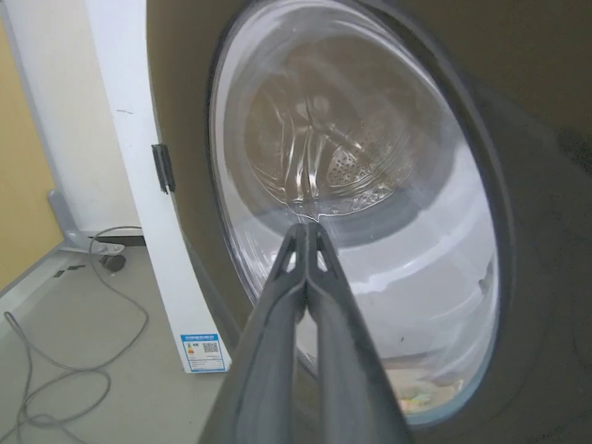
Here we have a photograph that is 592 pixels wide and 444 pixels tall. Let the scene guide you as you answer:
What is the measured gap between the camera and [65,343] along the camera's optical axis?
2.456 ft

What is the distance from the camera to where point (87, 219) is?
104.3 centimetres

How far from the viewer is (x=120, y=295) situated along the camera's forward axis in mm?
884

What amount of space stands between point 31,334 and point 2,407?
206 millimetres

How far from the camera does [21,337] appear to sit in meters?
0.768

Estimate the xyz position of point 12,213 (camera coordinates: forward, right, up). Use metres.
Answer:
(0.815, -0.764, 0.022)

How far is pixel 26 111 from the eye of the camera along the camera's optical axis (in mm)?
831

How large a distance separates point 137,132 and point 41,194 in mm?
749

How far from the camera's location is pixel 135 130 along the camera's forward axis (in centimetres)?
38.8

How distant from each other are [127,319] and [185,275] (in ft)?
1.408

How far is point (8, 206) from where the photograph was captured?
805 mm

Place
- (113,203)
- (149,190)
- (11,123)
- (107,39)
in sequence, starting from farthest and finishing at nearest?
(113,203), (11,123), (149,190), (107,39)

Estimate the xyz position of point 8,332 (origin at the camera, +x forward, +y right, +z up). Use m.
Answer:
(0.784, -0.742, -0.287)

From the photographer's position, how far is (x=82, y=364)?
0.691m

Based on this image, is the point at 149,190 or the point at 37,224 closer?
the point at 149,190

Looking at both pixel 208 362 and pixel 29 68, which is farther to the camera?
pixel 29 68

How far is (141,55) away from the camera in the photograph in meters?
0.351

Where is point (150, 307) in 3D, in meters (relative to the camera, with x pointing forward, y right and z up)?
(0.835, -0.395, -0.231)

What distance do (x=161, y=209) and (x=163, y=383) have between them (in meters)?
0.418

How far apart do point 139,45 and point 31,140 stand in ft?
2.504

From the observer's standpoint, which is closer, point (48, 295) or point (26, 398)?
point (26, 398)

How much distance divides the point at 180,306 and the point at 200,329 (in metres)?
0.062

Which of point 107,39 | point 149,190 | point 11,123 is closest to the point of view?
point 107,39
